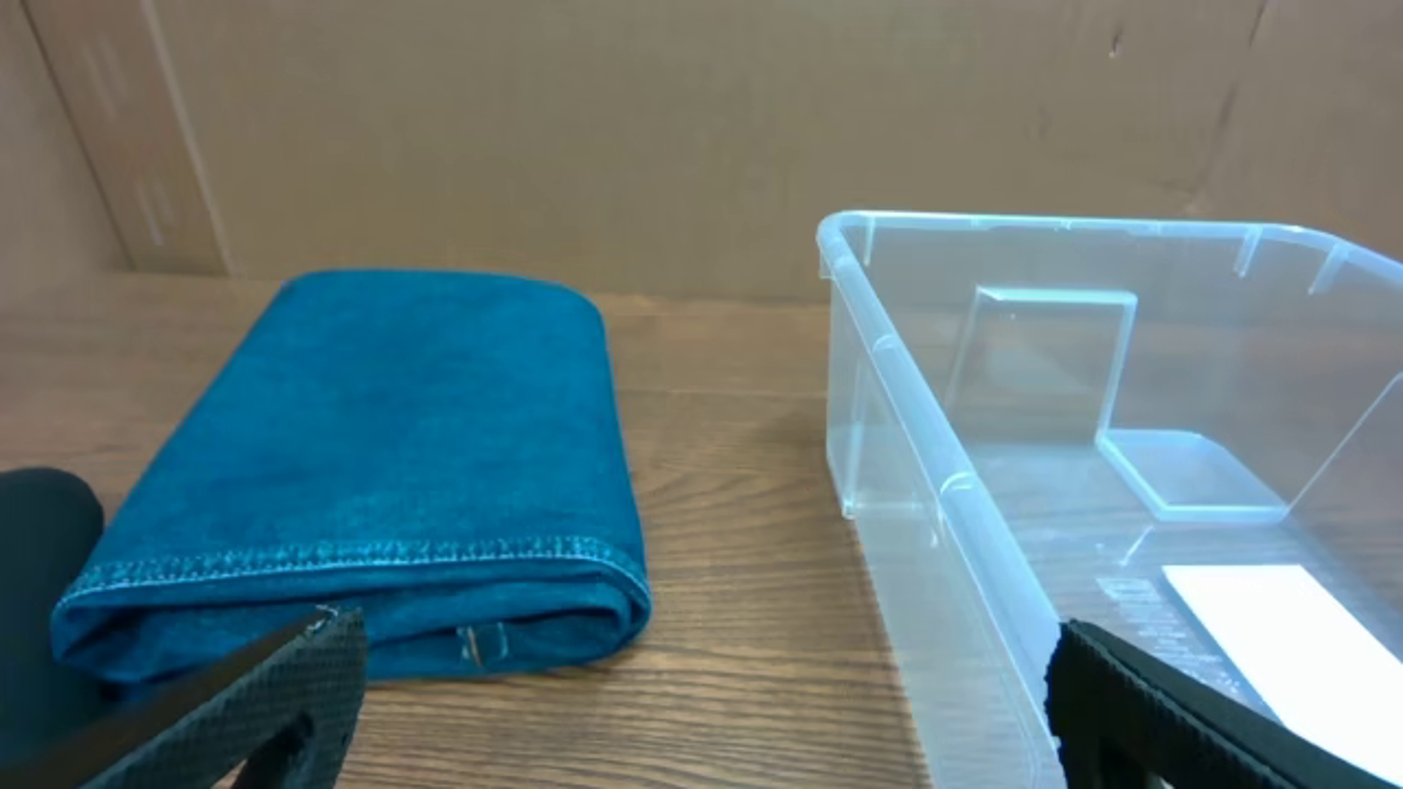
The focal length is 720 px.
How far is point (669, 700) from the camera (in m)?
0.277
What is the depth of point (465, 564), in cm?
26.0
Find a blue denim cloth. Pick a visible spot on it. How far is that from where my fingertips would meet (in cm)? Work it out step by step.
Where the fingertips would meet: pixel (698, 648), depth ≈ 9.5 cm
Blue denim cloth: pixel (386, 478), depth ≈ 29.4 cm
Ahead = object depth - fingertip depth = 29.4 - 9.5 = 19.9 cm
Right of the fingertips ≈ -13.1 cm
Down from the fingertips ≈ 0.0 cm
Straight-line distance = √(ahead² + right² + down²) = √(19.9² + (-13.1)² + 0.0²) = 23.8 cm
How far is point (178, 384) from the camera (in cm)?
46.8
